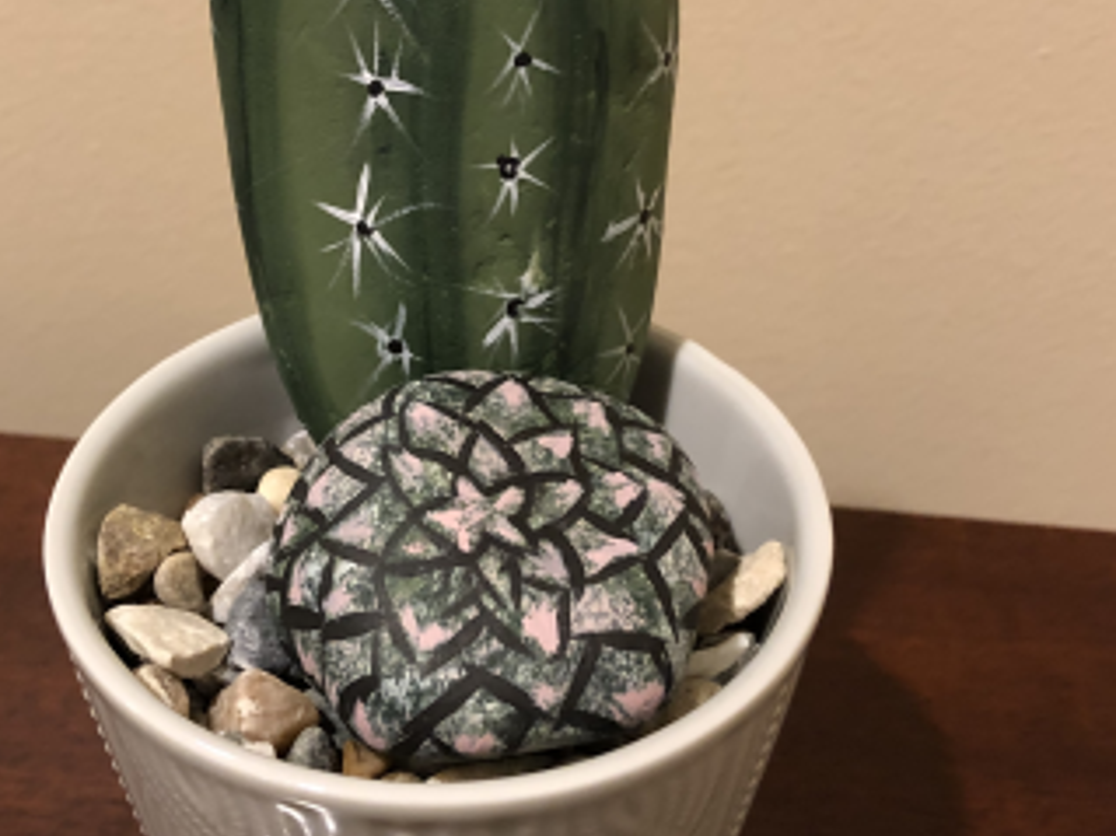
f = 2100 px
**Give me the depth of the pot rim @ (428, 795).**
0.292 m

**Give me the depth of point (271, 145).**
0.343 m

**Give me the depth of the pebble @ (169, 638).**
0.341 m

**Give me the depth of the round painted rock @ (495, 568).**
0.314 m

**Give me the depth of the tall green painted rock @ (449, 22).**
0.327 m

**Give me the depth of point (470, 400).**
0.342 m

